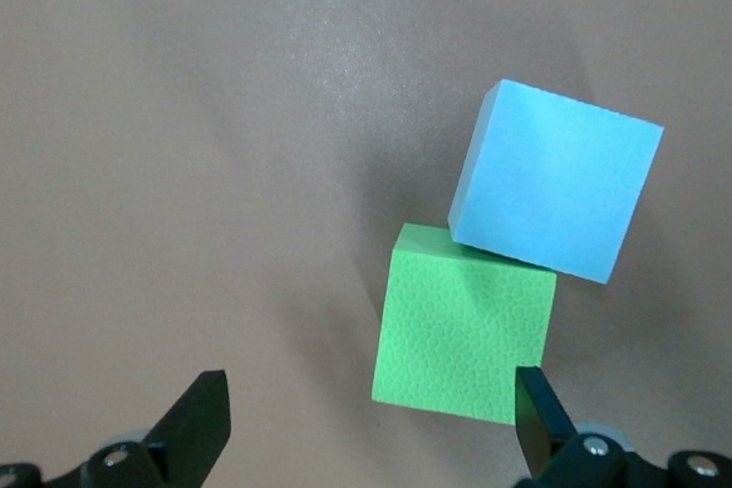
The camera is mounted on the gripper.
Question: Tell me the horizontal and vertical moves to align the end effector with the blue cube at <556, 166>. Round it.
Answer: Right: 7 cm, then up: 7 cm.

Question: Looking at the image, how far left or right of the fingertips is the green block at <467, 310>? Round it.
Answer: Right: 3 cm.

